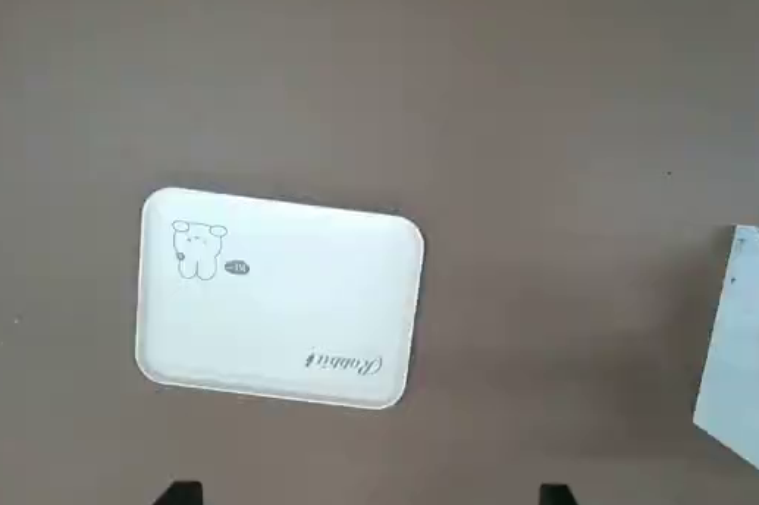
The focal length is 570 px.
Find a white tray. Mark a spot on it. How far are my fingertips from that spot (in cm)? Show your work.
Where the fingertips would meet: pixel (374, 492), depth ≈ 15.6 cm
White tray: pixel (287, 300), depth ≈ 64.2 cm
Ahead = object depth − fingertip depth = 64.2 − 15.6 = 48.6 cm
Right of the fingertips ≈ -12.4 cm
Down from the fingertips ≈ -5.9 cm
Straight-line distance = √(ahead² + right² + down²) = √(48.6² + (-12.4)² + (-5.9)²) = 50.5 cm
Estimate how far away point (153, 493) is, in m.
0.68
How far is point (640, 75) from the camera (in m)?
0.61
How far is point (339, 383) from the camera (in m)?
0.66
